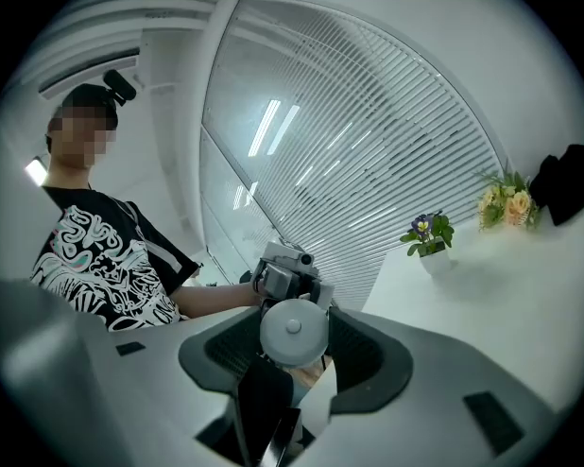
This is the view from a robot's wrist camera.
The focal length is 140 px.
Let me know the depth of the spot at (x=311, y=118). Give it in m.
0.501 m.
Find the tape measure. Give the pixel, then the depth in m. (Use None if it's out of view.)
(x=293, y=332), 0.094 m
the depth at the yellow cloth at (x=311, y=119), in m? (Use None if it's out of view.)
None
Tell me if the spot at (x=376, y=154) is nearer to the camera than 0.27 m.
No.
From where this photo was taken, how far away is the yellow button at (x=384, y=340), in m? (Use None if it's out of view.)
None
